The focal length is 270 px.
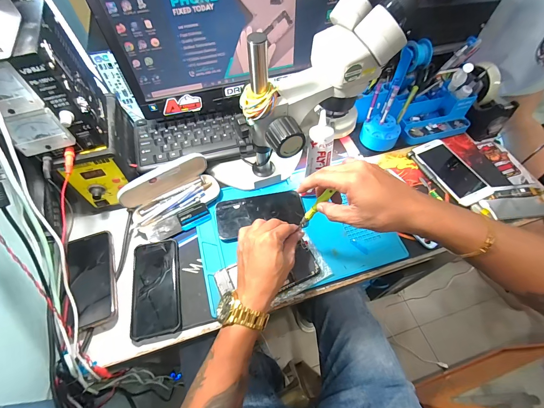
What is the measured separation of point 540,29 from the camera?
50.8cm

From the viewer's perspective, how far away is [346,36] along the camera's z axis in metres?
0.382

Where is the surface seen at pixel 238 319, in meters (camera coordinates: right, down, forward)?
(-0.042, 0.146, 0.343)

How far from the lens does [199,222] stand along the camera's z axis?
1.615 ft

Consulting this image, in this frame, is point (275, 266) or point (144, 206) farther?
point (144, 206)

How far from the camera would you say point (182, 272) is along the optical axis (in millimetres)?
451

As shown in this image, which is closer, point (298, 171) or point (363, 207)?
point (363, 207)

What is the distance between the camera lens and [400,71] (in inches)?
21.82

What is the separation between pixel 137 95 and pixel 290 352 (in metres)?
0.988

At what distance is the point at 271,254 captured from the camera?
36.7 centimetres

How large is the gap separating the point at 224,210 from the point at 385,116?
35.9cm

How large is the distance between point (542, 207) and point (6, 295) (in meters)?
0.857

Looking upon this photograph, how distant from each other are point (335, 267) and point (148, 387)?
0.503m

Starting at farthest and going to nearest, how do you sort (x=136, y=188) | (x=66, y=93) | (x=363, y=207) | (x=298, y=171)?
(x=298, y=171)
(x=136, y=188)
(x=66, y=93)
(x=363, y=207)

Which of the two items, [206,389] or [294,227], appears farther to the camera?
[294,227]

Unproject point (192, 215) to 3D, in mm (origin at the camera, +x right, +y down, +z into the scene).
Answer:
(-144, 22, 491)

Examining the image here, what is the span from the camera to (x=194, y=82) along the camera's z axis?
0.475 m

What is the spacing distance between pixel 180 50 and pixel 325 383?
2.137 feet

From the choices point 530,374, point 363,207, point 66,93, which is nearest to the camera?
point 363,207

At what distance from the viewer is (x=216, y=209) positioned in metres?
0.504

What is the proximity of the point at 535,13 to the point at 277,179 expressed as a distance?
57.4 centimetres

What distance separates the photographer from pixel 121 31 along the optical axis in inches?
15.29

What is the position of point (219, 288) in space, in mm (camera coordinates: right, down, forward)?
(-82, 132, 424)
